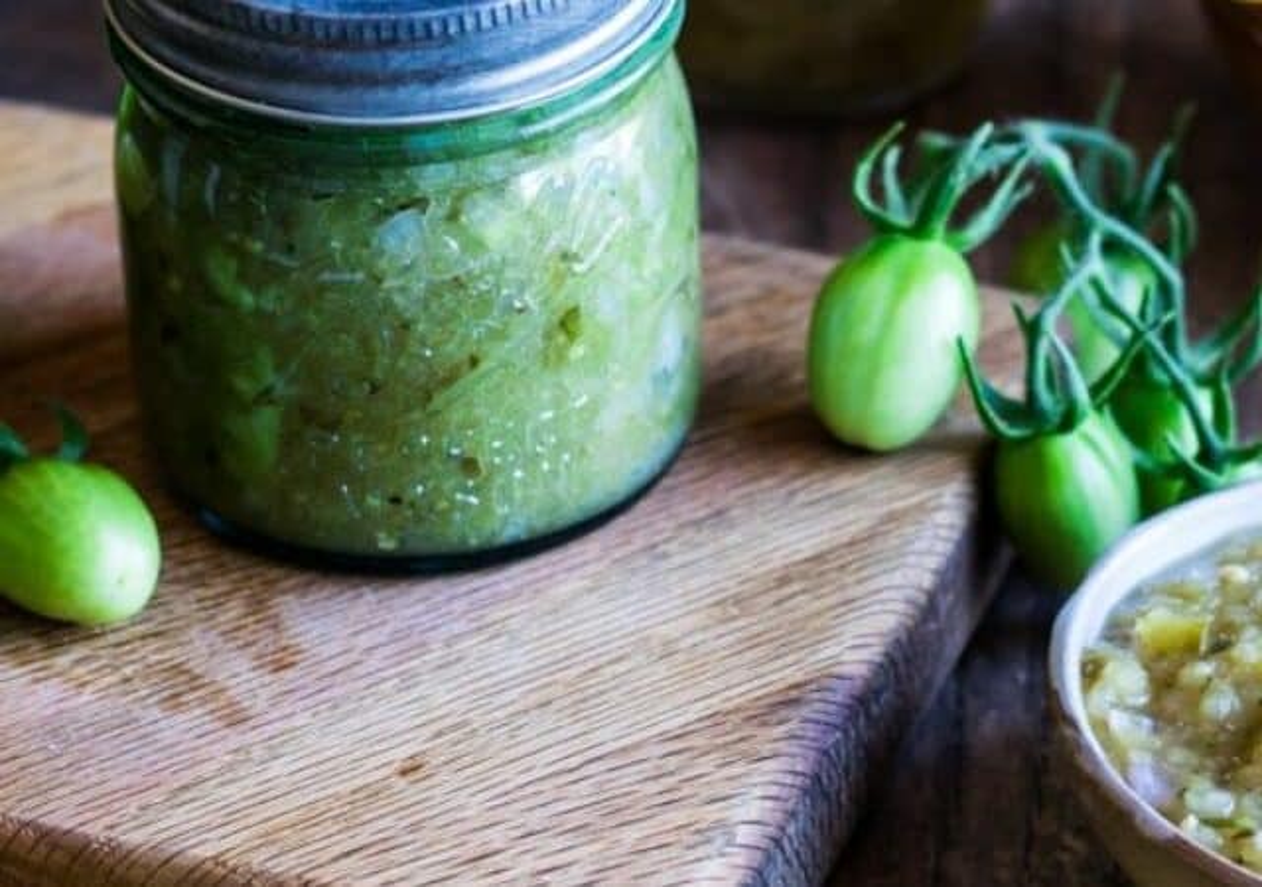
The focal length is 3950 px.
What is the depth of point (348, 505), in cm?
56.7
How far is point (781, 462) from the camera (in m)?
0.602
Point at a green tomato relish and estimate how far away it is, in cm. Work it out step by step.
Location: (417, 316)
Edge pixels: (133, 336), (697, 300)
Size in the image = √((697 - 133)² + (336 - 300)²) = 565 px
Physical size ≈ 8.0 cm
Depth = focal length · physical size / size in the image = 3950 · 8.0 / 565 = 55.9 cm
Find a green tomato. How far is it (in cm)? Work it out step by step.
Location: (890, 340)
Edge pixels: (852, 444), (925, 241)
Size in the image = √((925 - 852)² + (444 - 241)²) = 216 px
Physical size ≈ 3.2 cm
Depth = focal length · physical size / size in the image = 3950 · 3.2 / 216 = 58.5 cm
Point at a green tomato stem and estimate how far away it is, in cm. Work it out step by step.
Location: (1111, 227)
Edge pixels: (1024, 125), (1186, 353)
Size in the image = √((1186 - 1024)² + (353 - 125)²) = 280 px
Physical size ≈ 4.2 cm
Depth = focal length · physical size / size in the image = 3950 · 4.2 / 280 = 59.2 cm
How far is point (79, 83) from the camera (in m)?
0.759
